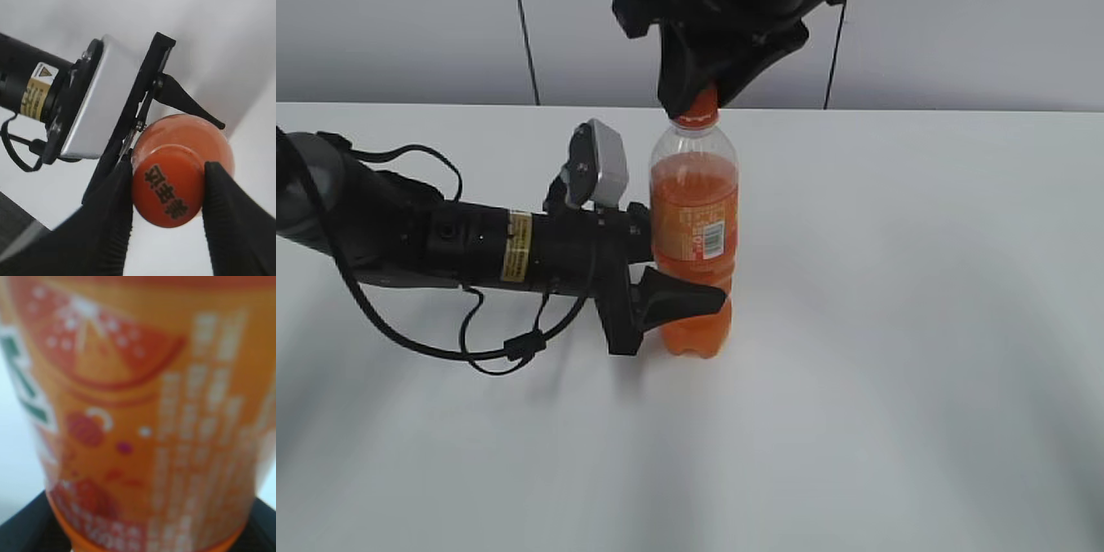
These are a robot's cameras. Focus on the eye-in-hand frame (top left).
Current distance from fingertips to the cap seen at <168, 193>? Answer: Looks like 1.5 centimetres.
